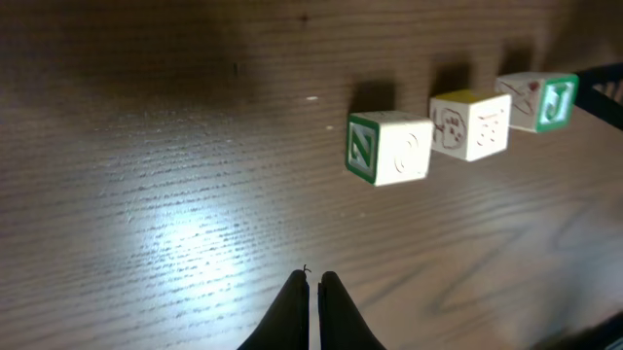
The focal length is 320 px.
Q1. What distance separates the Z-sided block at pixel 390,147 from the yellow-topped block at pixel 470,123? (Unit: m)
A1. It comes to 0.05 m.

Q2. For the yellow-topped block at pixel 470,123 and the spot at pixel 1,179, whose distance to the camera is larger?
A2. The yellow-topped block at pixel 470,123 sits farther back.

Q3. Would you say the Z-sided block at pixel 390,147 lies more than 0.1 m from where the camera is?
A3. Yes.

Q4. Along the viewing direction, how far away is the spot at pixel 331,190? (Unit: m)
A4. 0.17 m from the camera.

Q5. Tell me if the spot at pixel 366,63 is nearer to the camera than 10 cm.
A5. No.

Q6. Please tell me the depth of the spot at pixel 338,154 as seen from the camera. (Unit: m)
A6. Estimated at 0.17 m.

